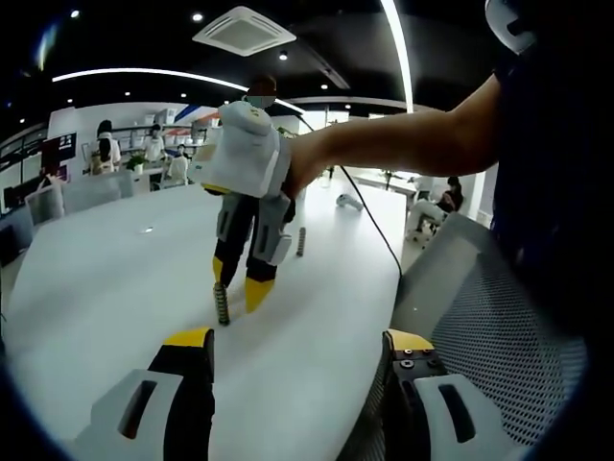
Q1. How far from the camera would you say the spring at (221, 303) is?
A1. 21.2 cm

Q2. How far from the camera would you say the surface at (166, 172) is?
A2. 227.8 cm

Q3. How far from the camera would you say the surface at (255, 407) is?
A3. 12.9 cm

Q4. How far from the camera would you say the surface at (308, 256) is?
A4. 41.5 cm

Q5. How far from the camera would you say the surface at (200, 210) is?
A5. 64.1 cm

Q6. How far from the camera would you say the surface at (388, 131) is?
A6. 19.7 cm

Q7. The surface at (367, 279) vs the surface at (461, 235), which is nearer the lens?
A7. The surface at (461, 235)

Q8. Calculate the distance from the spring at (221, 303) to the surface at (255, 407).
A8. 12.4 cm

